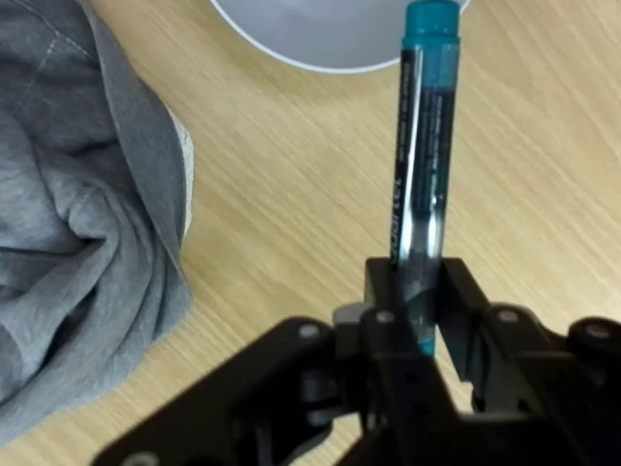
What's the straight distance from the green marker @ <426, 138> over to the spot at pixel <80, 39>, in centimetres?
25.6
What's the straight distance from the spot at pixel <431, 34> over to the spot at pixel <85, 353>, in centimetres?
24.9
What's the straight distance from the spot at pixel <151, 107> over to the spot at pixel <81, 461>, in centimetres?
25.3
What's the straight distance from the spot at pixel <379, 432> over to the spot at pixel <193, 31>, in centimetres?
31.3
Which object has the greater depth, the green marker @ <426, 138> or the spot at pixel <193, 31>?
spot at pixel <193, 31>
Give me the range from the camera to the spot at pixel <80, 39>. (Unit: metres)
0.319
